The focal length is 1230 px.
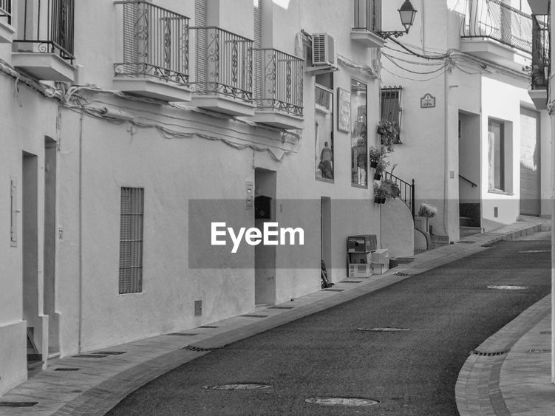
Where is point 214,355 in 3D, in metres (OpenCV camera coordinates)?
(-0.84, 1.98, 16.55)

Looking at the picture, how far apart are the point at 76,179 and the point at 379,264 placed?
515 inches

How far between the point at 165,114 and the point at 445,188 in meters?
15.9

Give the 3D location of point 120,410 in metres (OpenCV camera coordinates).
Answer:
(-1.54, 1.99, 12.14)

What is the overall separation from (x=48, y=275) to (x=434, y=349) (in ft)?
17.1

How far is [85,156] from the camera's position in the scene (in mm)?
17211

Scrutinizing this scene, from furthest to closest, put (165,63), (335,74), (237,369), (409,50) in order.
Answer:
(409,50) > (335,74) > (165,63) > (237,369)

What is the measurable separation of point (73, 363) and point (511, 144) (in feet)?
80.2

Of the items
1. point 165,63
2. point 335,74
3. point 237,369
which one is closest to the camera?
point 237,369

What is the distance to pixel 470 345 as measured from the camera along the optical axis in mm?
16866

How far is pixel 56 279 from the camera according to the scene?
16248mm

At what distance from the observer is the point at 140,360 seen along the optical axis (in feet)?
52.8

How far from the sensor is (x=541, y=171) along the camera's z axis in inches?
1605

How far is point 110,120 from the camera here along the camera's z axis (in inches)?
707

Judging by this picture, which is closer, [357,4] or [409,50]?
[357,4]

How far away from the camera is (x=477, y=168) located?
36.0 m

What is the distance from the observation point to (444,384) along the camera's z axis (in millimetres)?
13714

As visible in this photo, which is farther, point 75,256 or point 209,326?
point 209,326

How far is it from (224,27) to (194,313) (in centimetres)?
507

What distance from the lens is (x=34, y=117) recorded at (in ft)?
50.0

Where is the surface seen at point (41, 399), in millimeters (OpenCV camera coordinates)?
(-2453, 1988, 12852)

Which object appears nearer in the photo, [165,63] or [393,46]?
[165,63]

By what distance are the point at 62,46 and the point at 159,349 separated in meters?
4.57
